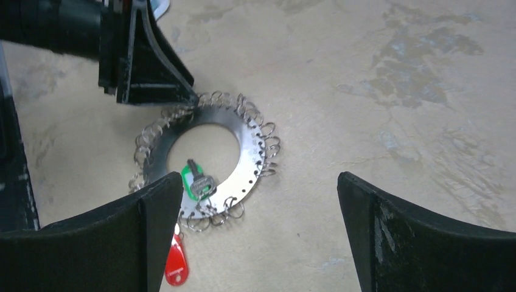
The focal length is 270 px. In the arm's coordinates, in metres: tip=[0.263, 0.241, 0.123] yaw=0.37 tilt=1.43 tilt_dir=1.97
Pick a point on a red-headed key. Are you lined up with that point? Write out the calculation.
Red-headed key: pixel (176, 267)
Spot straight below the gripper: (283, 226)
Offset right in the image ≈ -0.099 m
Offset up in the image ≈ -0.034 m
Image right, in the arm's axes = (cos(yaw), sin(yaw)) = (cos(0.37), sin(0.37)) = (0.932, 0.362)
Image up, in the arm's axes = (-sin(yaw), cos(yaw)) = (-0.362, 0.932)
Move = offset right · image right + offset up · image up = -0.099 · (0.932, 0.362) + (-0.034) · (-0.362, 0.932) = (-0.080, -0.068) m
Goal = tip + move = (0.263, 0.241) + (-0.080, -0.068) = (0.183, 0.173) m
Length of the move = √((-0.080)² + (-0.068)²) = 0.105 m
Lined up (within 0.02 m)? 0.105 ≥ 0.02, so no
